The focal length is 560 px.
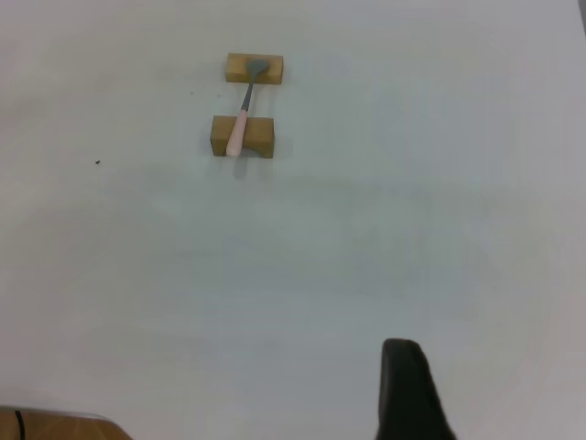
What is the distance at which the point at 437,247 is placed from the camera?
1.693 feet

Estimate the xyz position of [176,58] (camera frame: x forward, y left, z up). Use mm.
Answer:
(629, 125, 187)

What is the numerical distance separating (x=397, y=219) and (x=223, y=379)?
0.217m

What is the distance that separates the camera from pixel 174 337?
0.475 metres

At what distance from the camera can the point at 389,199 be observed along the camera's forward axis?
541mm

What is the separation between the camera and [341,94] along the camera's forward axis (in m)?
0.604

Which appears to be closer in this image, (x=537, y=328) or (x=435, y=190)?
(x=537, y=328)

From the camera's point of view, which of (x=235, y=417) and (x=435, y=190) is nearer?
(x=235, y=417)

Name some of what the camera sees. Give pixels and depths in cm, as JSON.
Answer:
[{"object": "spoon", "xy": [241, 120], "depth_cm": 54.3}]

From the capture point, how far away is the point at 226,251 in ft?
1.688

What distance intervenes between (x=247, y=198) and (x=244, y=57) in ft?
0.578

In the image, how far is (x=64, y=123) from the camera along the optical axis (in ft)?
1.919

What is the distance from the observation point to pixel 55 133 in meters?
0.579

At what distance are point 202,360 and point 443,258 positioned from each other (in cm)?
23.3

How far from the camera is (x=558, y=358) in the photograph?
0.467 meters

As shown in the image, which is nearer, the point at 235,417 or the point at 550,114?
the point at 235,417

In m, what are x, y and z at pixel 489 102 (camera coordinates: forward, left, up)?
(0.598, -0.214, 0.131)

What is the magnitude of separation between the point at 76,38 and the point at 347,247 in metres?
0.399
